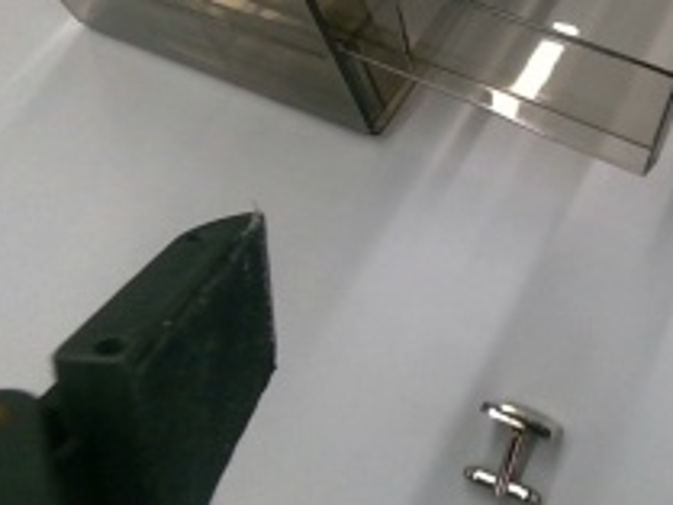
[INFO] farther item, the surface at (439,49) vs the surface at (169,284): The surface at (439,49).
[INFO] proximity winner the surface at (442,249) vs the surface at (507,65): The surface at (507,65).
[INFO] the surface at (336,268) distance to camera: 193 mm.
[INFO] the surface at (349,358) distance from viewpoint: 181 mm.
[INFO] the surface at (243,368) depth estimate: 91 mm.
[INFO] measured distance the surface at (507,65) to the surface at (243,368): 94 mm.
